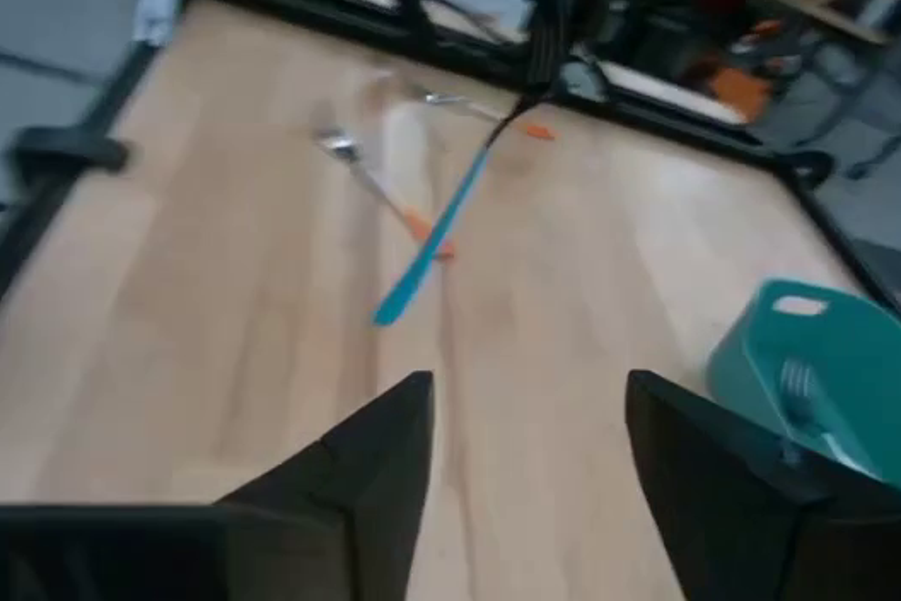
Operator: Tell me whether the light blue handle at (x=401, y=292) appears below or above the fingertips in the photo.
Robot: The light blue handle at (x=401, y=292) appears above the fingertips in the photo.
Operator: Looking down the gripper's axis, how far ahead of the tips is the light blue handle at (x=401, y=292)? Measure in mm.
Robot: Approximately 248 mm.
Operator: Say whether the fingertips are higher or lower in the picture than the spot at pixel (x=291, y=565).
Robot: In the picture, the fingertips appear higher than the spot at pixel (x=291, y=565).
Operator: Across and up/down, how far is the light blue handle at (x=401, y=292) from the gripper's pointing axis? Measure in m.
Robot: The gripper should go 0.061 m to the left and 0.070 m down.
